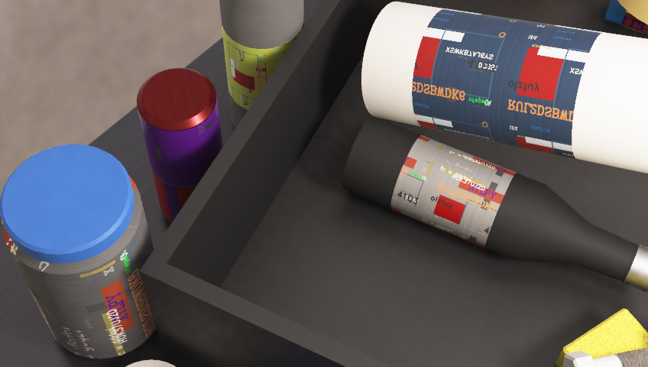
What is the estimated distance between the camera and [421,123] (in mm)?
717

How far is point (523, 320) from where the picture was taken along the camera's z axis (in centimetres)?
71.1

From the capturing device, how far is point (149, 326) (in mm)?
687

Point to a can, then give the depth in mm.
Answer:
(179, 132), 644 mm

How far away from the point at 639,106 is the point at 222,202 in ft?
0.902

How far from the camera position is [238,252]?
2.400 ft

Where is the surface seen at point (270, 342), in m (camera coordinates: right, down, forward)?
(-0.032, 0.095, 0.588)

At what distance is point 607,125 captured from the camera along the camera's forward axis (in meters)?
0.634

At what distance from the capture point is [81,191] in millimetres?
591

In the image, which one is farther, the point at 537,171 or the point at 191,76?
the point at 537,171

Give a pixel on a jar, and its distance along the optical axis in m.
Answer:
(81, 248), 0.571 m

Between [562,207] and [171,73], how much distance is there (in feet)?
0.952

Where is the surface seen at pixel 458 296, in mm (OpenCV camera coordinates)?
(98, 82, 721)

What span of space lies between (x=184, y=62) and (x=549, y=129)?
2.592ft

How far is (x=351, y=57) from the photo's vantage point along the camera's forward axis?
0.815 m

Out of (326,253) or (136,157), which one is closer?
(326,253)

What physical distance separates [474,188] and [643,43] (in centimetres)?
15.0

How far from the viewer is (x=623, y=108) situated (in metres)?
0.626

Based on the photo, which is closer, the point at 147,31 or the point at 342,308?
the point at 342,308
